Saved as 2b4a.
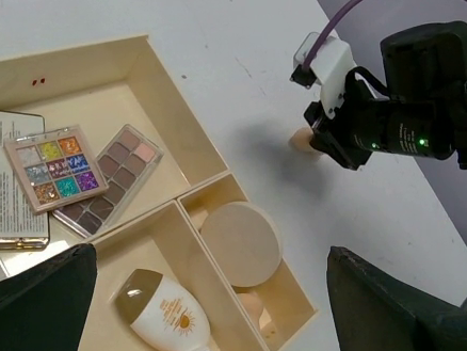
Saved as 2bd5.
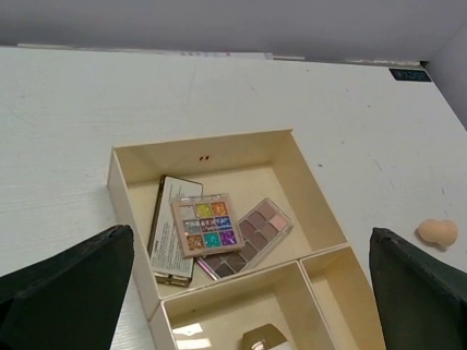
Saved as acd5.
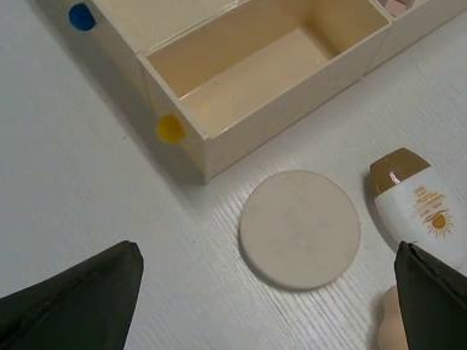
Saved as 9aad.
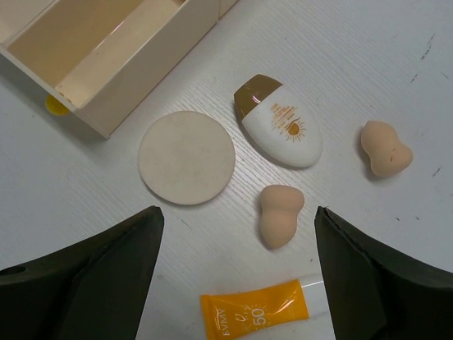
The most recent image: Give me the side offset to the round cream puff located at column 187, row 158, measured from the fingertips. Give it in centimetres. left: 5.4cm
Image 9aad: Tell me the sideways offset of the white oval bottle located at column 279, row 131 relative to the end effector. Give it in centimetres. right: 3.0cm
